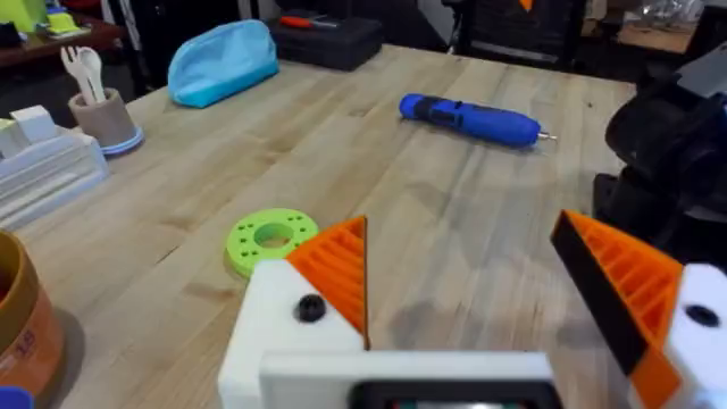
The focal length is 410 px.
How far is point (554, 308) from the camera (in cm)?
36.0
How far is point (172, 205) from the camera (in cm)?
46.1
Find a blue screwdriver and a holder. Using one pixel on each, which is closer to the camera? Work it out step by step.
Blue screwdriver: at (471, 119), depth ≈ 58.0 cm
Holder: at (55, 177), depth ≈ 46.1 cm
Depths: 46.1 < 58.0
Closer: holder
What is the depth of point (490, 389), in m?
0.081
